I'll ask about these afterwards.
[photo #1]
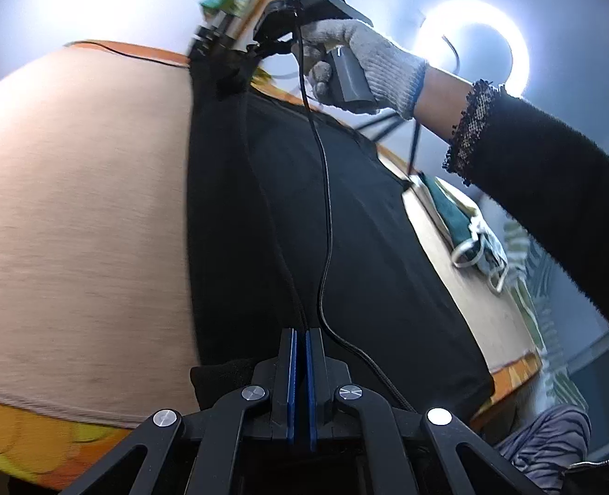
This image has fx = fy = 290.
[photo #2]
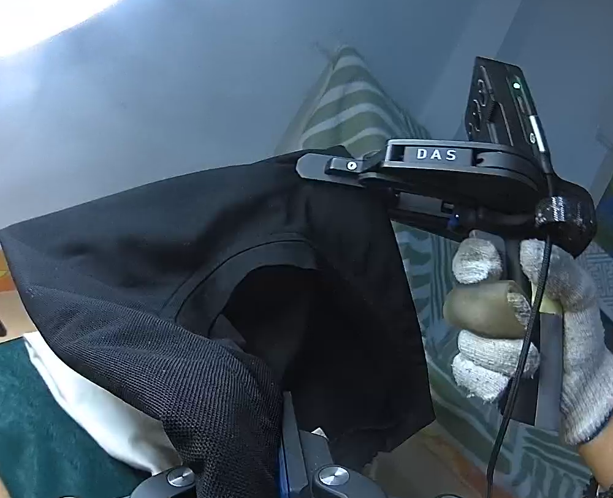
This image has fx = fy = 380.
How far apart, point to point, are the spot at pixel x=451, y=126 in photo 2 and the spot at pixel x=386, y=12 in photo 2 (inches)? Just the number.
21.1
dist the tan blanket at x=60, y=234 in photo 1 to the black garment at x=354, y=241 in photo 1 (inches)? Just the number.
9.5
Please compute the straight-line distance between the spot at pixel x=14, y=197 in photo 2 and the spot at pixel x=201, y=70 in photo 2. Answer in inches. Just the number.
10.1
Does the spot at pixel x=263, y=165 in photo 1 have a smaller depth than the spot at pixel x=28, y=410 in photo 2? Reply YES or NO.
NO.
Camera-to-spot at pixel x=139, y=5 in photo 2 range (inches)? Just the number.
11.6
